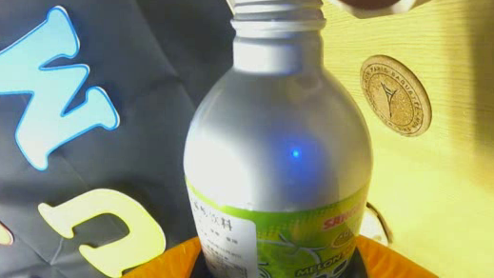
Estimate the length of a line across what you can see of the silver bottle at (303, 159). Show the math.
Actual size ~ 5.8 cm
Edge pixels: (184, 159), (371, 159)
Size in the image = 371 - 184 = 187 px
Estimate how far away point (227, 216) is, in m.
0.088
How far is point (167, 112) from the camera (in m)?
0.685
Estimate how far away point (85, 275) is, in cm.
68.3
